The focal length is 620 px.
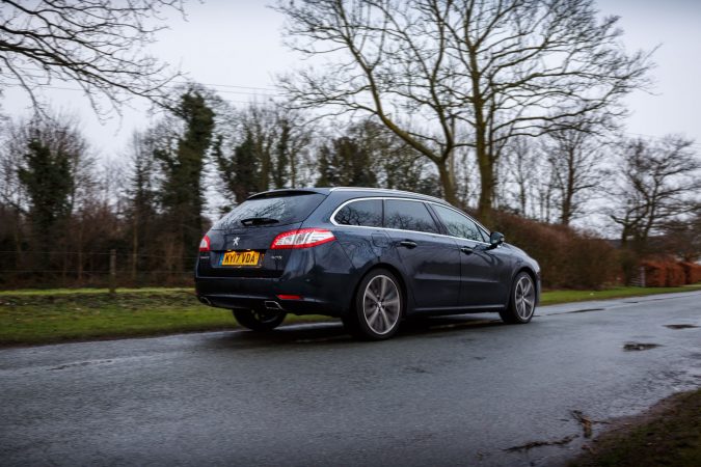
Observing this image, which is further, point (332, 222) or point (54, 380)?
point (332, 222)

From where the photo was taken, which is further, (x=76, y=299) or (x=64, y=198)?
(x=64, y=198)

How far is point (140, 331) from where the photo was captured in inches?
294

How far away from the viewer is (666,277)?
3666 centimetres

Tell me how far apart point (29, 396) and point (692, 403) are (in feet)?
14.4

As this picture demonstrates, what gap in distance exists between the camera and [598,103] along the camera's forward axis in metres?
18.7

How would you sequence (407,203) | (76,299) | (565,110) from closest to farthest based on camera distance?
(407,203) → (76,299) → (565,110)

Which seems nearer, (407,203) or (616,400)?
(616,400)

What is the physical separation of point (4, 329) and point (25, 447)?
5060 millimetres

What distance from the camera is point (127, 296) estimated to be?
49.5 feet

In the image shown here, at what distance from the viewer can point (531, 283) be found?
954cm

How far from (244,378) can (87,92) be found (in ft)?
25.7

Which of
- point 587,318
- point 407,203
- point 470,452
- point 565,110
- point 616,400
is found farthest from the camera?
point 565,110

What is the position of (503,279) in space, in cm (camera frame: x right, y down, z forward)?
(216, 66, 884)

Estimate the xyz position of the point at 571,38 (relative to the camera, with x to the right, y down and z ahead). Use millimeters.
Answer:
(6545, -5762, 18438)

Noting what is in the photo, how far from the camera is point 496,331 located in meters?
8.16

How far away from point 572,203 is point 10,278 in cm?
3403

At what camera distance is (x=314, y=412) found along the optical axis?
3.89 m

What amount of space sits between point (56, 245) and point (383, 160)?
50.5 feet

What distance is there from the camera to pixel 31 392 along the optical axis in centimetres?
419

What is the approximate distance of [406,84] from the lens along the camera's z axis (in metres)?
19.6

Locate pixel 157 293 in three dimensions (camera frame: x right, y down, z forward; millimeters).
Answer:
(-4834, 1494, 15594)

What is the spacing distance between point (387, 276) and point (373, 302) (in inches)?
14.0
